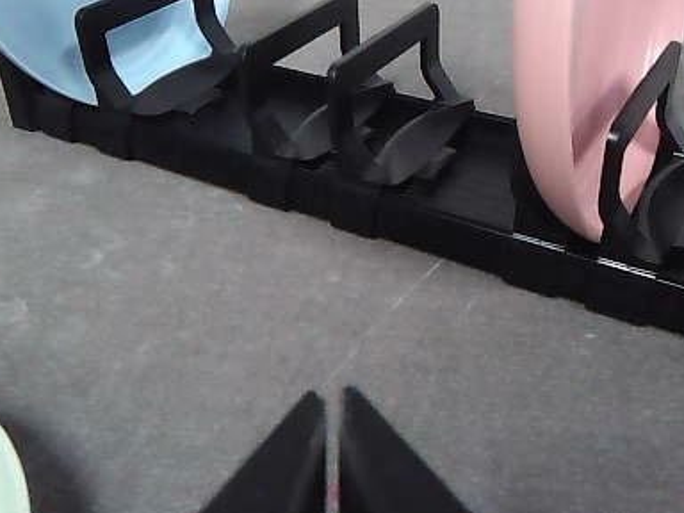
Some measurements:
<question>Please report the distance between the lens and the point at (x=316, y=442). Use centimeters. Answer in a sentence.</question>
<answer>In camera coordinates, the point at (x=316, y=442) has a depth of 11 centimeters.</answer>
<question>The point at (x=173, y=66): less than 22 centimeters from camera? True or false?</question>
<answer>False</answer>
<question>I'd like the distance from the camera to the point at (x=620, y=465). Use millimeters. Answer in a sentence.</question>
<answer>Measured from the camera, the point at (x=620, y=465) is 266 millimeters away.</answer>
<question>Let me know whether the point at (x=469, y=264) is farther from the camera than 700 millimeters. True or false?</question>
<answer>False</answer>
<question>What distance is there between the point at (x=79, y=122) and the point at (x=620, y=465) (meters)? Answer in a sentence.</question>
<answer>distance from the point at (x=79, y=122) to the point at (x=620, y=465) is roughly 0.33 meters</answer>
